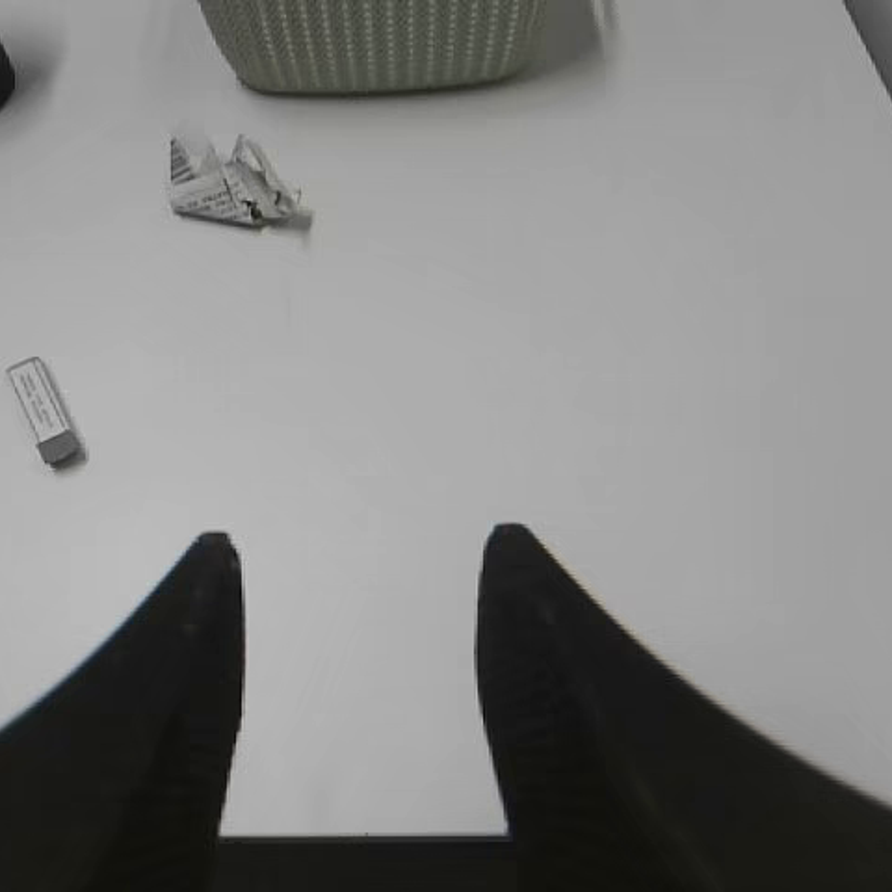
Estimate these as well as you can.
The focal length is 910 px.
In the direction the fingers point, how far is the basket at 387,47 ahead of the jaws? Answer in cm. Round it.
39 centimeters
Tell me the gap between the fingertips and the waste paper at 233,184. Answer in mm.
368 millimeters
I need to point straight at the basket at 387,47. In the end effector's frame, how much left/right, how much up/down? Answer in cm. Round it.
right: 2 centimeters, up: 5 centimeters
